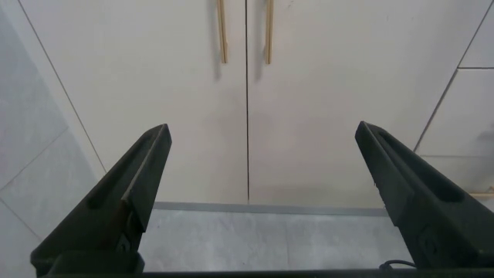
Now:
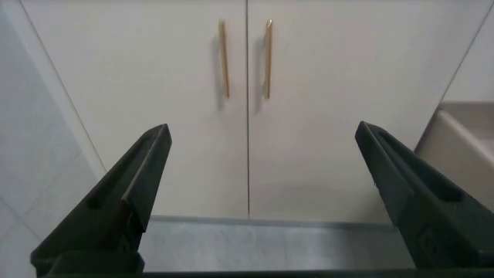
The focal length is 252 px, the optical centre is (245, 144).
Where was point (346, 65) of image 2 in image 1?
[354, 24]
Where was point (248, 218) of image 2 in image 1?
[247, 203]
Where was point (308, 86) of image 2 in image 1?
[313, 50]
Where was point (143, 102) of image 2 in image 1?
[133, 70]
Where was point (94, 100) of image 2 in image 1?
[81, 68]
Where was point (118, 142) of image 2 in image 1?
[108, 117]
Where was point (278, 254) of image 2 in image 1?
[279, 242]
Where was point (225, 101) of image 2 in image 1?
[222, 67]
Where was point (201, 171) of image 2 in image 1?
[197, 150]
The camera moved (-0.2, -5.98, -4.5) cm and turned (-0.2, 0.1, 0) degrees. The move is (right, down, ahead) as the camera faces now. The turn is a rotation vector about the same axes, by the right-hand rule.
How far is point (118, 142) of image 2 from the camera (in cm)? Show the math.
Same point in image 1: (108, 117)
Lens distortion: small
With the camera's turn undone = (108, 117) rotated by (0.2, -0.1, 0) degrees = (107, 116)
Parallax in y = 116 - 142 = -26 px
Pixels from centre = 116 - 144 = -28 px
Depth = (focal length × move down - pixels from centre × move ahead) / parallax = (252 × (-5.98) - (-28) × (-4.5)) / (-26) = (-1506.96 - 126) / (-26) = -1632.96 / (-26) = 62.8 cm
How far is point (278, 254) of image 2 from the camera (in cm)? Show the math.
Same point in image 1: (279, 242)
Lens distortion: small
With the camera's turn undone = (279, 242) rotated by (0.2, -0.1, 0) degrees = (279, 241)
Parallax in y = 241 - 254 = -13 px
Pixels from centre = 241 - 144 = 97 px
Depth = (focal length × move down - pixels from centre × move ahead) / parallax = (252 × (-5.98) - 97 × (-4.5)) / (-13) = (-1506.96 - (-436.5)) / (-13) = -1070.46 / (-13) = 82.3 cm
